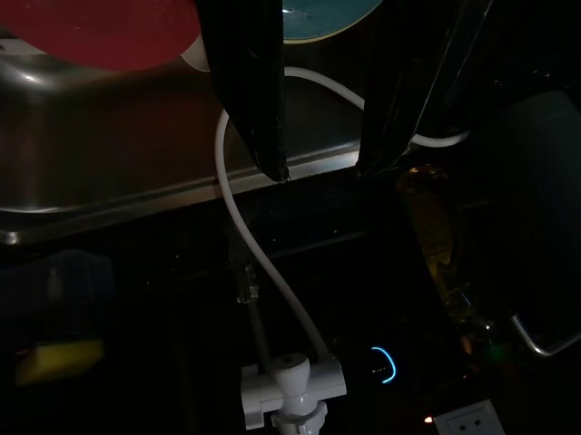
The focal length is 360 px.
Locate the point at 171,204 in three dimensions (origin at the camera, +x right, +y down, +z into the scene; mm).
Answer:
(-147, -25, 438)

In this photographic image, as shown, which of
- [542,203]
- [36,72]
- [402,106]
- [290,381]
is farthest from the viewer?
[36,72]

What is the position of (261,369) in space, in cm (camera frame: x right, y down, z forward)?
(-2.7, 12.8, 32.0)

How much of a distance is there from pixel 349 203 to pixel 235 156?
176 mm

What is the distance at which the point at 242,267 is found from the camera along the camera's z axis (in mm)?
422

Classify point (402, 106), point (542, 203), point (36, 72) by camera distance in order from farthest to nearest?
point (36, 72), point (542, 203), point (402, 106)

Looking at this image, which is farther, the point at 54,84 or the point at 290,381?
the point at 54,84

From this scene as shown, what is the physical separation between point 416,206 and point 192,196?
0.290 meters

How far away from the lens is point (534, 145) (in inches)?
14.26

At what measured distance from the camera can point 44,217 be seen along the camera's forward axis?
0.410 m

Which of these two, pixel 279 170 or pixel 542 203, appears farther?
pixel 542 203

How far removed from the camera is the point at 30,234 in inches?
16.46

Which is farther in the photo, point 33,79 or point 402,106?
point 33,79

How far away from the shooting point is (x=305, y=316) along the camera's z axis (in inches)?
14.45

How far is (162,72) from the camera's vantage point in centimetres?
46.9

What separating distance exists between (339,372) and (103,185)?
33.9 centimetres

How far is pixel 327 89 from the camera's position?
1.480 feet

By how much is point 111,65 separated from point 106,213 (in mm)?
177

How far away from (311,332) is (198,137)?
0.272 meters

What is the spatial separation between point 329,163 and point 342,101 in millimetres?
79

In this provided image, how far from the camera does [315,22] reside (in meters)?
0.364

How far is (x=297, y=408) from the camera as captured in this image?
0.269 metres

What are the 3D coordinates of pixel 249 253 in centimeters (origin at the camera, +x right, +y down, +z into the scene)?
(-5.1, 3.4, 42.9)
